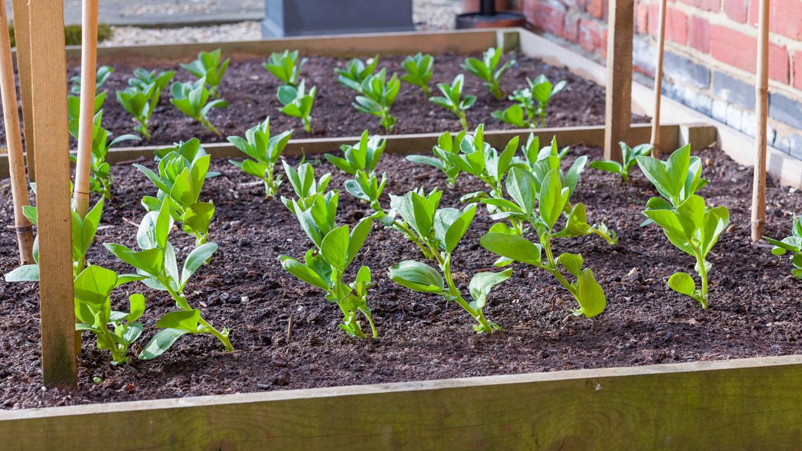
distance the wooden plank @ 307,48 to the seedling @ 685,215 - 2.00 metres
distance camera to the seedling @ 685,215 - 1.42 metres
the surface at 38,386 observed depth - 1.32 metres
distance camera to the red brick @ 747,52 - 2.17 metres
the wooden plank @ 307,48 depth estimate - 3.30 metres
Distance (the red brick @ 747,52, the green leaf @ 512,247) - 0.97 metres
